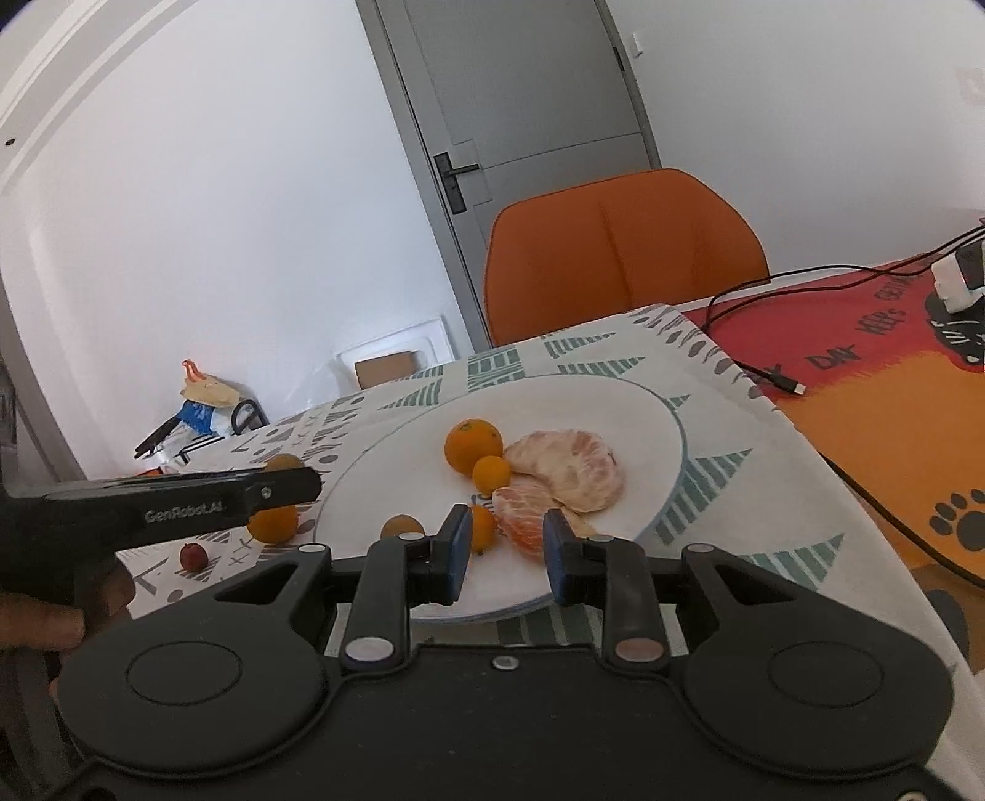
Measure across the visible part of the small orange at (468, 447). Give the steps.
Physical span ≈ 3.7 cm
Endpoints: (448, 462), (496, 428)
Span in the image = √((496 - 448)² + (462 - 428)²) = 59 px
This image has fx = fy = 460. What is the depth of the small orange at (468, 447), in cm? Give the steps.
Depth = focal length × physical span / span in the image = 460 × 3.7 / 59 = 28.8 cm
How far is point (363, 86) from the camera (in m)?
1.327
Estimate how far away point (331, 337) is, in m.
1.735
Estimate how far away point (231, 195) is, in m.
1.460
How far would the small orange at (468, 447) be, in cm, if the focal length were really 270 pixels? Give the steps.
Depth = focal length × physical span / span in the image = 270 × 3.7 / 59 = 16.9 cm
